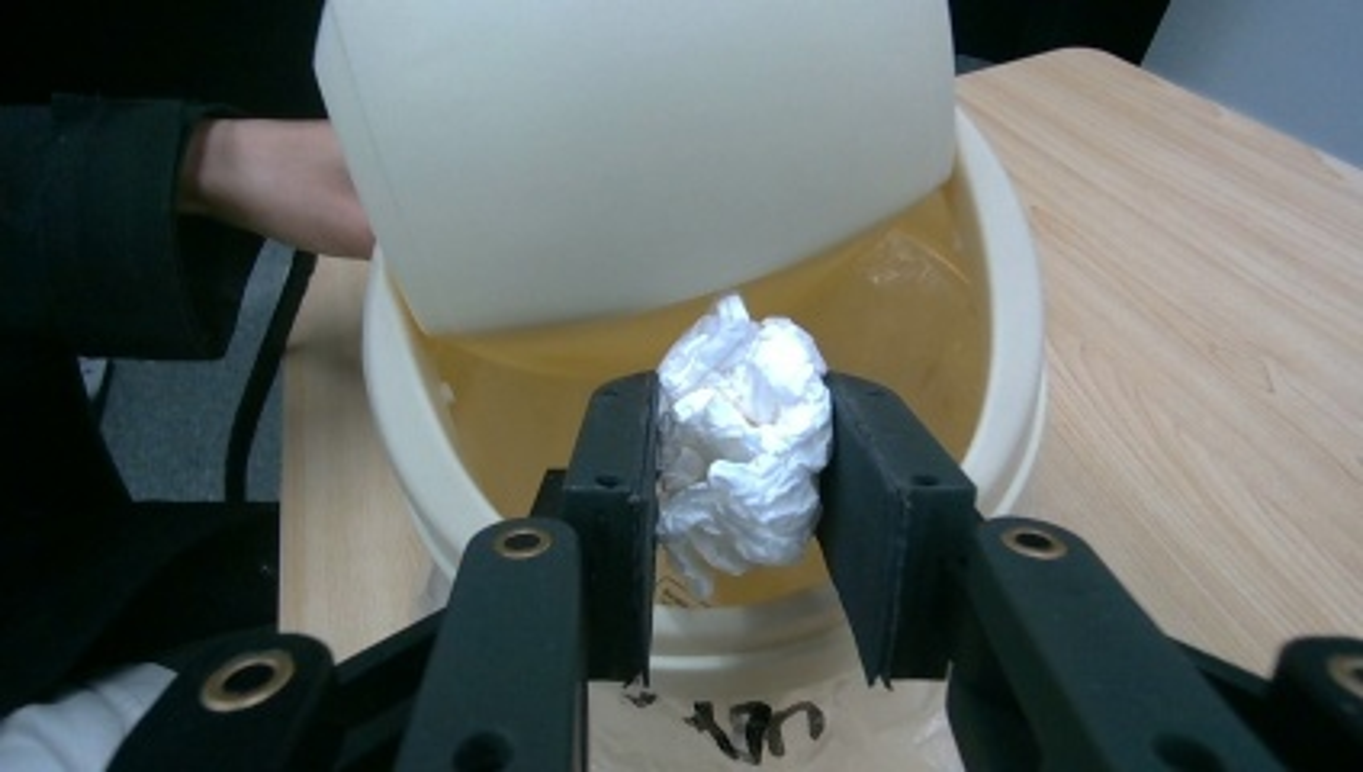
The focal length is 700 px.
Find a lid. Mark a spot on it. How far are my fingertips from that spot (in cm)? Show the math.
Where the fingertips would meet: pixel (735, 426), depth ≈ 11.2 cm
Lid: pixel (618, 152), depth ≈ 9.7 cm
Ahead = object depth - fingertip depth = 9.7 - 11.2 = -1.5 cm
Right of the fingertips ≈ -1.7 cm
Down from the fingertips ≈ -3.9 cm
Total distance = √(ahead² + right² + down²) = √((-1.5)² + (-1.7)² + (-3.9)²) = 4.5 cm
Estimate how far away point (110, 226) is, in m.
0.22
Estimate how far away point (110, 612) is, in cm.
28.6
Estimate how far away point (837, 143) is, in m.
0.10
